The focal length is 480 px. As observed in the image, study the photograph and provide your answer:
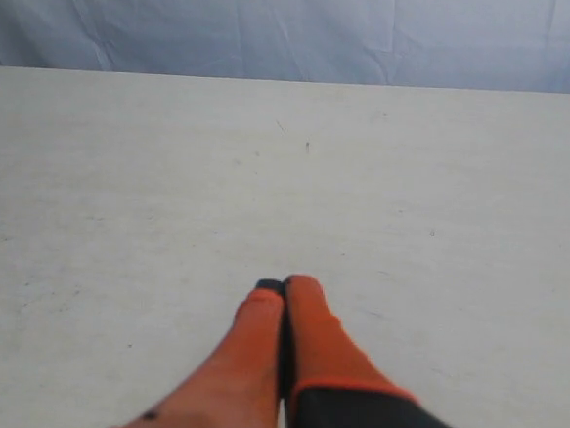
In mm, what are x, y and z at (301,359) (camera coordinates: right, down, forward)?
(3, 24, 83)

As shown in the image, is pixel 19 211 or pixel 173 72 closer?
pixel 19 211

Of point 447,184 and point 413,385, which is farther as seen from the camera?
point 447,184

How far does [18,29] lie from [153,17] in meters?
0.234

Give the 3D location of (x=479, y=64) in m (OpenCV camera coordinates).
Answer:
(0.280, -0.216, 0.686)

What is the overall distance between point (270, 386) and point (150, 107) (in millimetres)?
561

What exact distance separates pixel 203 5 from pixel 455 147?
42.8cm

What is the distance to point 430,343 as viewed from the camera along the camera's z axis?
0.319 meters

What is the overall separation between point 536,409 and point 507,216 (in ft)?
0.592

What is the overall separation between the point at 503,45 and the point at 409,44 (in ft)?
0.417

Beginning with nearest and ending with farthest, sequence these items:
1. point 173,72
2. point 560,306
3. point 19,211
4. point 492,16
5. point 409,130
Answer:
1. point 560,306
2. point 19,211
3. point 409,130
4. point 492,16
5. point 173,72

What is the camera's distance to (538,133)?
53.1cm

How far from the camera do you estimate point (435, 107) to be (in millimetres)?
585

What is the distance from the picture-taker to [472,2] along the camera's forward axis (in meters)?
0.639

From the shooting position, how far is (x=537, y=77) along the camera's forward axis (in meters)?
0.685

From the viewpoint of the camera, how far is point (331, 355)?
82 mm

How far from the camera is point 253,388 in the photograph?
0.237 feet

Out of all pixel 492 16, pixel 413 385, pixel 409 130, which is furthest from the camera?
pixel 492 16

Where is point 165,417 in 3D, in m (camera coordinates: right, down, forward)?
(-0.015, 0.026, 0.064)

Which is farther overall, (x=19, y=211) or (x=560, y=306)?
(x=19, y=211)

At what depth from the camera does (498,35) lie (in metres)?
0.659

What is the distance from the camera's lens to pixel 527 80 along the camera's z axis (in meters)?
0.689

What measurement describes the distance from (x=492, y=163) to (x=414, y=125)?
0.101 m
